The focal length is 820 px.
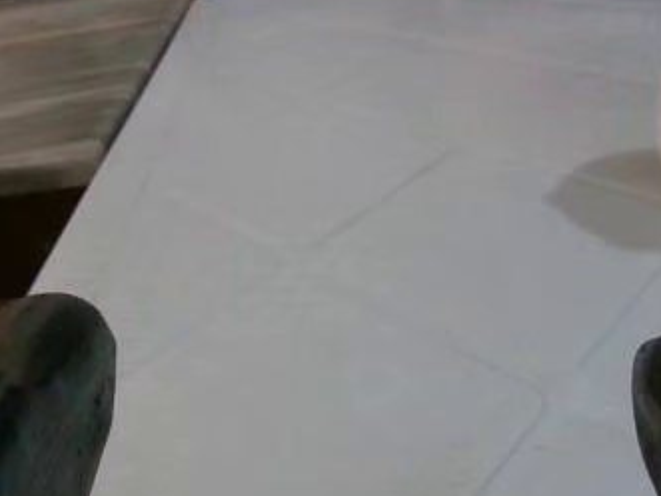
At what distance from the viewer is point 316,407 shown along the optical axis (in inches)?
8.42

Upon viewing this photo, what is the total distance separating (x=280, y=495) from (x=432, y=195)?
158 millimetres

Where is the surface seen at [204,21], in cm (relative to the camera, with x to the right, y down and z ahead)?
(-9.4, -16.9, 61.6)

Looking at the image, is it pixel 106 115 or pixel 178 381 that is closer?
pixel 178 381

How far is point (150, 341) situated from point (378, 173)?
0.431 ft

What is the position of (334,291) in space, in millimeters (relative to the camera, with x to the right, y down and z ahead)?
(1, 14, 263)

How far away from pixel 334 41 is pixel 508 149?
8.36 inches

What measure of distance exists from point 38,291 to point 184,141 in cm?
13.5

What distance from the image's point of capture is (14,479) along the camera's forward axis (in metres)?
0.068

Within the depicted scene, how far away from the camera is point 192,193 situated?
0.344 meters

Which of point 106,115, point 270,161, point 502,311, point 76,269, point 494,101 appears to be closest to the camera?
point 502,311

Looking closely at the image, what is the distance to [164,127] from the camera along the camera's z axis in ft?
1.381

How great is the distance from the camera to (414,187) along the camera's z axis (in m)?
0.324

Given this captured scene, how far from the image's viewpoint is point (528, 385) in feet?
0.692

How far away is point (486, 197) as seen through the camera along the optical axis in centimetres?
30.9

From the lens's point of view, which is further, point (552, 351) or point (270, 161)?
point (270, 161)

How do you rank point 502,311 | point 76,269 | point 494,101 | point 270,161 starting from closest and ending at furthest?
point 502,311
point 76,269
point 270,161
point 494,101

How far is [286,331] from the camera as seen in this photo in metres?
0.247

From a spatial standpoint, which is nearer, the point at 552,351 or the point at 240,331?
the point at 552,351

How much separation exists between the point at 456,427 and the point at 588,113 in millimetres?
215

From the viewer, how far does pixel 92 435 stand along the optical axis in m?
0.094

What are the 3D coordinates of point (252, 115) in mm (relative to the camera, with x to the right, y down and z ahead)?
(-40, -68, 421)

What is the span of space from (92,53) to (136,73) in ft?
0.235
